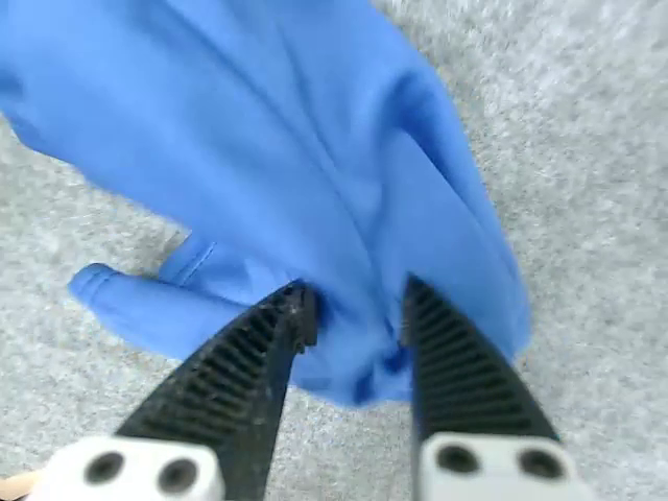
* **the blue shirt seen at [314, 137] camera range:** 154 mm.
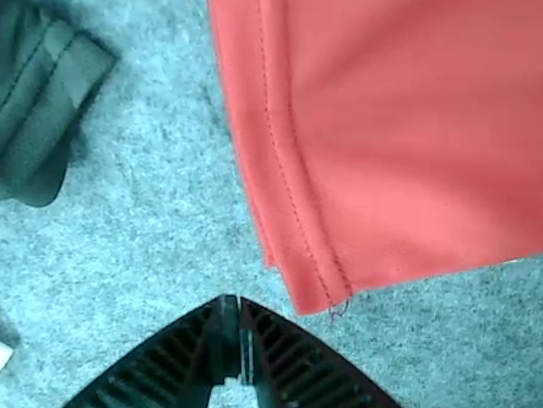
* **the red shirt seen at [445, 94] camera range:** 166 mm.
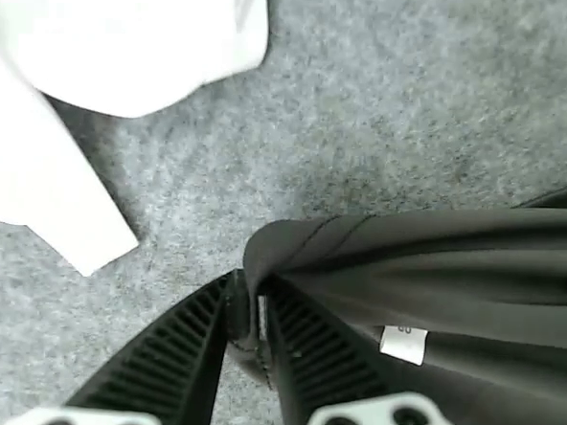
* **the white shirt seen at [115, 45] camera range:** 107 mm.
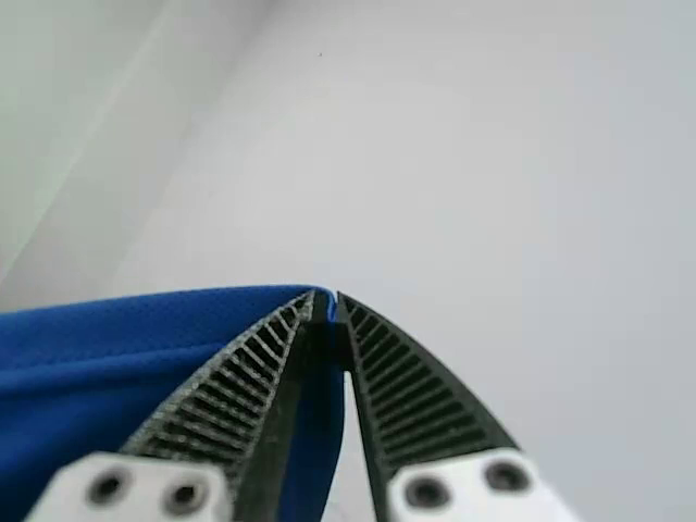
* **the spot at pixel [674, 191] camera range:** 489 mm.
